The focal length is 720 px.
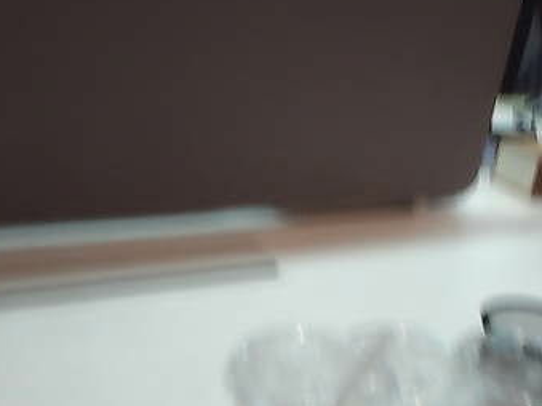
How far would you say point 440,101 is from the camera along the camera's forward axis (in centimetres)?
103.3

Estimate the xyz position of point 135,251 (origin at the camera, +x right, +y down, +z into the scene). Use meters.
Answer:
(-0.160, 0.058, 0.861)

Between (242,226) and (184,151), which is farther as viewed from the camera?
(242,226)

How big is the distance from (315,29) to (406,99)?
0.184 metres

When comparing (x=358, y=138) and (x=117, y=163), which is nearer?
(x=117, y=163)

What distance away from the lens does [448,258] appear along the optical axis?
953 millimetres

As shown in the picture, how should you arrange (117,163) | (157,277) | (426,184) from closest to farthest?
(157,277)
(117,163)
(426,184)

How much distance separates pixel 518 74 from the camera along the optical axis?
2.537 metres

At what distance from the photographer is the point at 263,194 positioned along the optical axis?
3.177 ft

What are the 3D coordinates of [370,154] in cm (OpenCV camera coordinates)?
(13.9, -6.8, 101.6)

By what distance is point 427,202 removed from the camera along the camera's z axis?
1.158 metres

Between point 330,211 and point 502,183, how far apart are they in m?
0.431

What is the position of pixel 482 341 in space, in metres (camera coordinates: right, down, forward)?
(0.156, 0.102, 0.526)

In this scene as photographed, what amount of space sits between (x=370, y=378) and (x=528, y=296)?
0.504m

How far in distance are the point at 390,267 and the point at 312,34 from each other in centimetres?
30.3

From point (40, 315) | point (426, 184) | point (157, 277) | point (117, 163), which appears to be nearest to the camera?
point (40, 315)

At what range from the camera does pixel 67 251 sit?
0.841 meters

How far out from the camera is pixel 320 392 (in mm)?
368

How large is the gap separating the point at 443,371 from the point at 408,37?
0.609 m

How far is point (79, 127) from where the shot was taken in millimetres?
823

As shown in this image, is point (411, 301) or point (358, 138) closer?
point (411, 301)

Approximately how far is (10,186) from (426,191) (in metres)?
0.590

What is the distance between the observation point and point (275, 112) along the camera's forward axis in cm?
92.3
